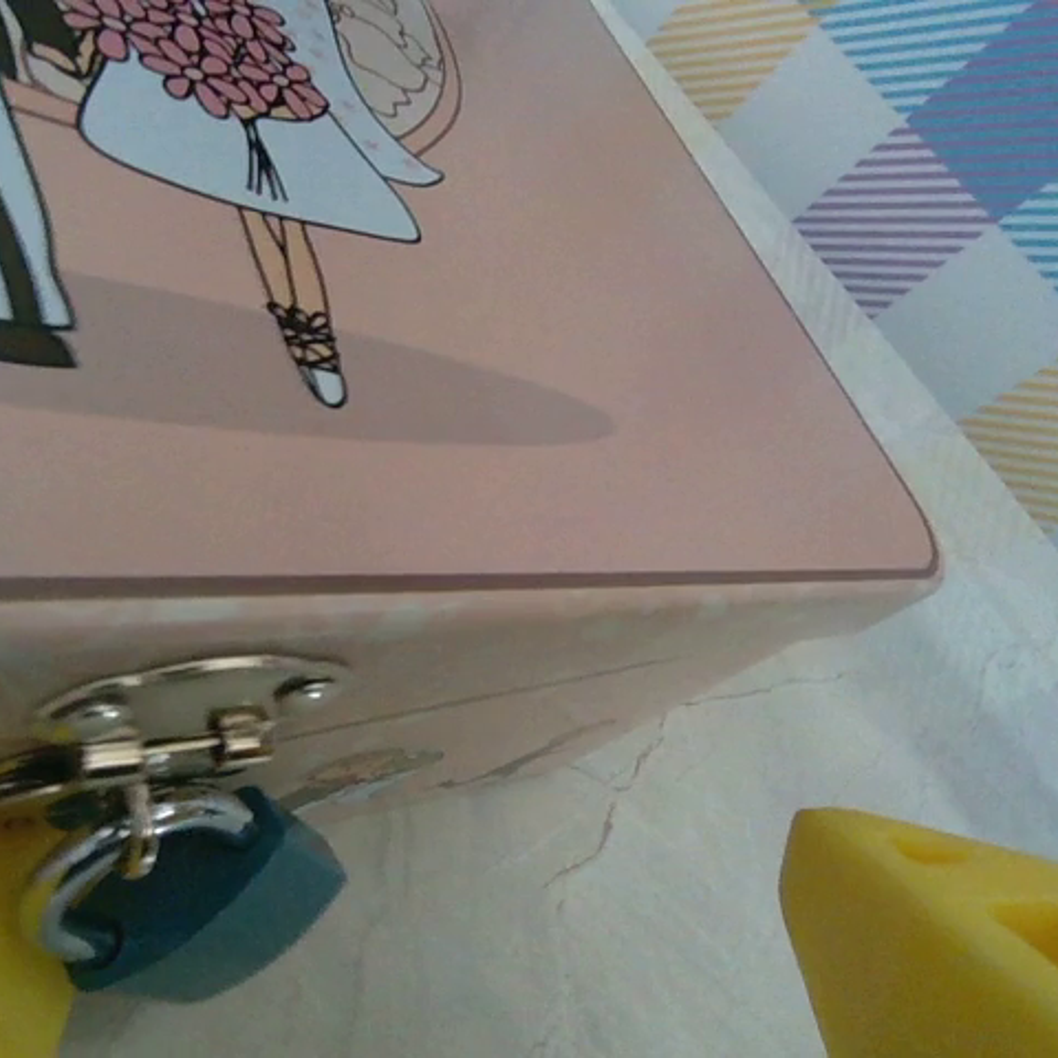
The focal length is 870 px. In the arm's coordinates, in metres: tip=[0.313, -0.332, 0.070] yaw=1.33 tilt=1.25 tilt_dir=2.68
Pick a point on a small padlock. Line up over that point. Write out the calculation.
Small padlock: at (186, 909)
Where the gripper would land: (235, 968)
Error right in the image ~ -0.023 m
Error up in the image ~ -0.008 m (measured parallel to the ground, though from here the point appears above the landing spot)
Image right, in the arm's axes = (cos(yaw), sin(yaw)) = (cos(1.33), sin(1.33)) = (0.238, 0.971)
Image up, in the arm's axes = (-sin(yaw), cos(yaw)) = (-0.971, 0.238)
Move = error right * image right + error up * image up = -0.023 * (0.238, 0.971) + (-0.008) * (-0.971, 0.238) = (0.002, -0.024) m
Target = tip + move = (0.313, -0.332) + (0.002, -0.024) = (0.315, -0.356) m
Length of the move = sqrt(0.002**2 + (-0.024)**2) = 0.024 m
Lined up to begin with (within 0.02 m)? 0.024 >= 0.02, so no
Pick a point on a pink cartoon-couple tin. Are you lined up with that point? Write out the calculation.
Pink cartoon-couple tin: at (571, 331)
Where the gripper would land: (235, 968)
Error right in the image ~ -0.003 m
Error up in the image ~ 0.053 m
Image right, in the arm's axes = (cos(yaw), sin(yaw)) = (cos(1.33), sin(1.33)) = (0.238, 0.971)
Image up, in the arm's axes = (-sin(yaw), cos(yaw)) = (-0.971, 0.238)
Move = error right * image right + error up * image up = -0.003 * (0.238, 0.971) + 0.053 * (-0.971, 0.238) = (-0.052, 0.010) m
Target = tip + move = (0.313, -0.332) + (-0.052, 0.010) = (0.261, -0.322) m
Length of the move = sqrt((-0.052)**2 + 0.010**2) = 0.053 m
Lined up (within 0.02 m)? 0.053 >= 0.02, so no
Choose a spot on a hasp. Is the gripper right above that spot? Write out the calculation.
Hasp: at (164, 724)
Where the gripper would land: (235, 968)
Error right in the image ~ -0.034 m
Error up in the image ~ 0.001 m
Image right, in the arm's axes = (cos(yaw), sin(yaw)) = (cos(1.33), sin(1.33)) = (0.238, 0.971)
Image up, in the arm's axes = (-sin(yaw), cos(yaw)) = (-0.971, 0.238)
Move = error right * image right + error up * image up = -0.034 * (0.238, 0.971) + 0.001 * (-0.971, 0.238) = (-0.009, -0.033) m
Target = tip + move = (0.313, -0.332) + (-0.009, -0.033) = (0.304, -0.365) m
Length of the move = sqrt((-0.009)**2 + (-0.033)**2) = 0.034 m
Lined up (within 0.02 m)? 0.034 >= 0.02, so no
